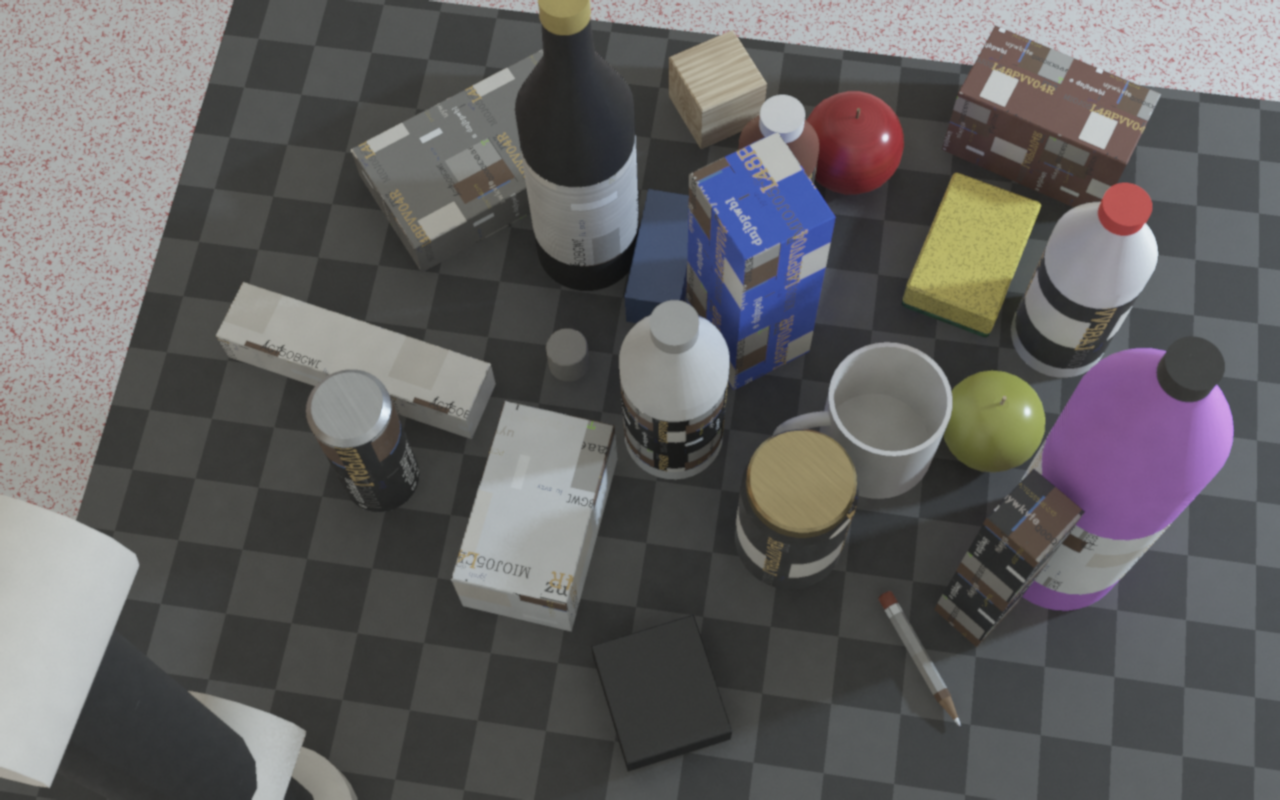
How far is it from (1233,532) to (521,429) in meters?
0.491

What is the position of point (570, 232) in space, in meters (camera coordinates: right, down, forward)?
(-0.047, -0.114, 1.100)

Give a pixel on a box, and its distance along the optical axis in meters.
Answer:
(1047,119), 1.140 meters

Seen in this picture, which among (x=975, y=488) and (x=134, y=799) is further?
(x=975, y=488)

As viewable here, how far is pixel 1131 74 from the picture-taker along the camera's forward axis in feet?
6.976

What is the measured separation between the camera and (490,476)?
1.058m

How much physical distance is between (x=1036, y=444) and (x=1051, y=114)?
9.46 inches

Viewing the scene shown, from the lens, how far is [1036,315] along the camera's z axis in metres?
1.098

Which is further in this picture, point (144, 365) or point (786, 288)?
point (144, 365)

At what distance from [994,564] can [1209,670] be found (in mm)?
223

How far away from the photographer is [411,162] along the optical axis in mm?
1181

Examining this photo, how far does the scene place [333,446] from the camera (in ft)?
3.277

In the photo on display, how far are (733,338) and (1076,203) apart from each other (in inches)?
11.98

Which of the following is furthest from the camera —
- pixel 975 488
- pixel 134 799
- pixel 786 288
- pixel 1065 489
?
pixel 975 488

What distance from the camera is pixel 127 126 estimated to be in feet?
6.960

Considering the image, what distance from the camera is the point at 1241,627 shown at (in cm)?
107.7

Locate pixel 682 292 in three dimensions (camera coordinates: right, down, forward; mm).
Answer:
(30, -76, 1139)

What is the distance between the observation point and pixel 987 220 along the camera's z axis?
116.1cm
